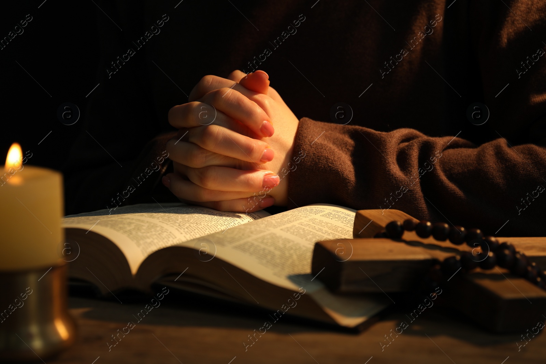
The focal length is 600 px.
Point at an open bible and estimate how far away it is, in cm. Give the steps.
Position in the image: (218, 256)
Edge pixels: (68, 236), (389, 302)
Apparent size = sqrt((389 - 68)^2 + (302 - 236)^2) = 328 px
True size ≈ 20.0 cm
Depth = focal length * true size / apparent size = 600 * 20.0 / 328 = 36.6 cm
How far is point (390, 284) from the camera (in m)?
0.340
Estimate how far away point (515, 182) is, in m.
0.487
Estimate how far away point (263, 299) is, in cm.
33.6
